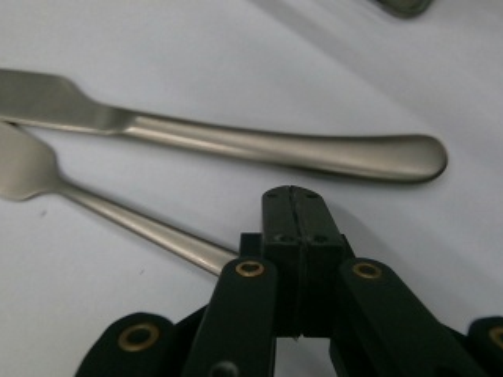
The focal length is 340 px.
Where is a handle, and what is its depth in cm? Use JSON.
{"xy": [406, 157], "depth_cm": 11.5}
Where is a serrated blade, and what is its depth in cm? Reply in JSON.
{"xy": [29, 98], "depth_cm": 12.4}
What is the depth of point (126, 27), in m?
0.13
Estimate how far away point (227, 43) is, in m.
0.13
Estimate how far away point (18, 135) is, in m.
0.12
